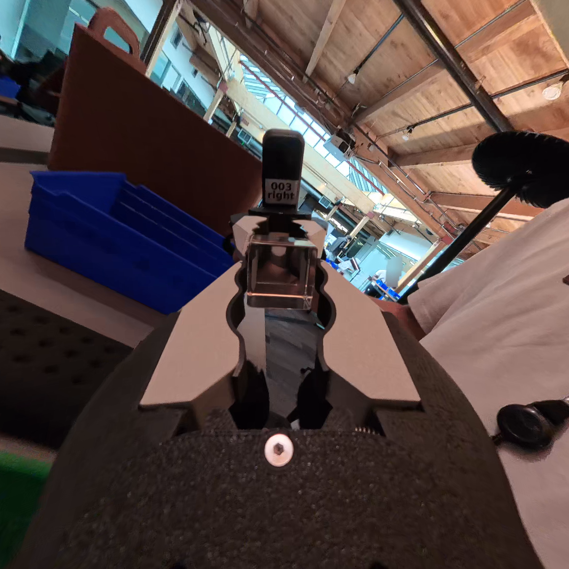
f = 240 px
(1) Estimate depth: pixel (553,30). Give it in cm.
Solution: 90.6 cm
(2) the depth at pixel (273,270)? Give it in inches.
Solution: 5.1 in
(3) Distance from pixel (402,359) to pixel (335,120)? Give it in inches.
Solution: 228.4 in
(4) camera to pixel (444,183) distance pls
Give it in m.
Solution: 4.630 m
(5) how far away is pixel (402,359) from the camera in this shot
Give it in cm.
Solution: 7.4 cm
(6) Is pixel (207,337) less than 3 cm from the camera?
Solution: no
